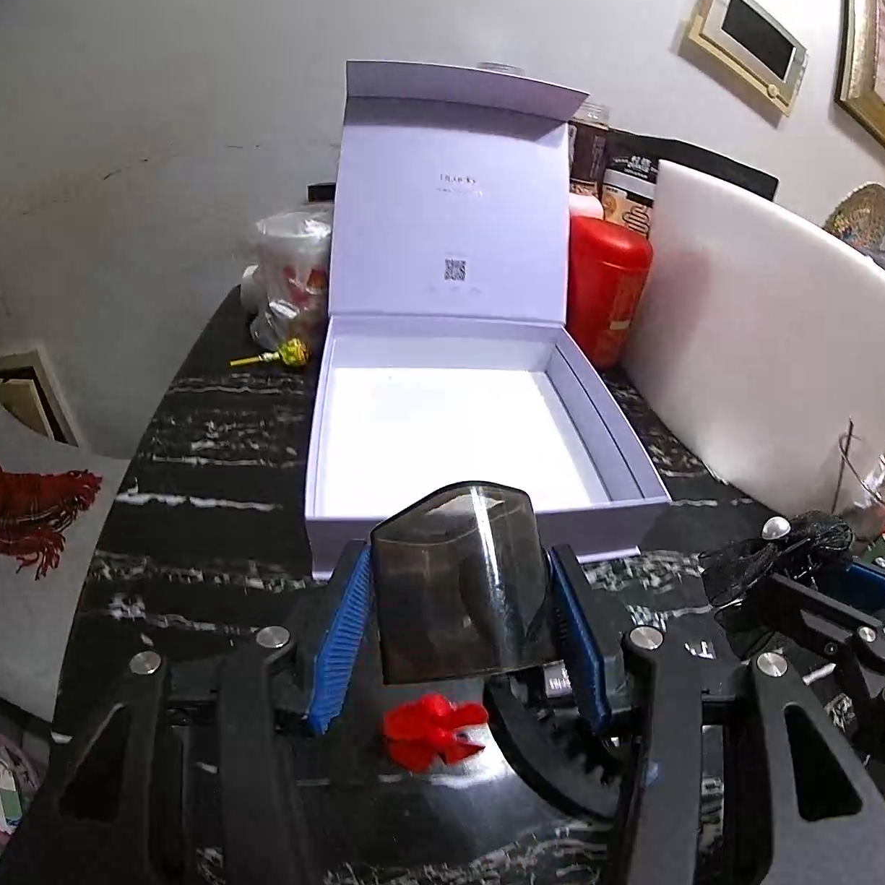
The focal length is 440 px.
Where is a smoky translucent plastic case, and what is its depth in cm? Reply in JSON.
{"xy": [456, 585], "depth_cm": 9.2}
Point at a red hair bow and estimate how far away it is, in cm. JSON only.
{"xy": [430, 728], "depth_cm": 17.3}
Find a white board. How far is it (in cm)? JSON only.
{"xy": [775, 339], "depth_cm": 29.4}
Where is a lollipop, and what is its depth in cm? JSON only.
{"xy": [284, 354], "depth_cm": 39.7}
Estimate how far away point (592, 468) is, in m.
0.355
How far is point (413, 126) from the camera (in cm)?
34.4
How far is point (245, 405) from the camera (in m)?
0.362
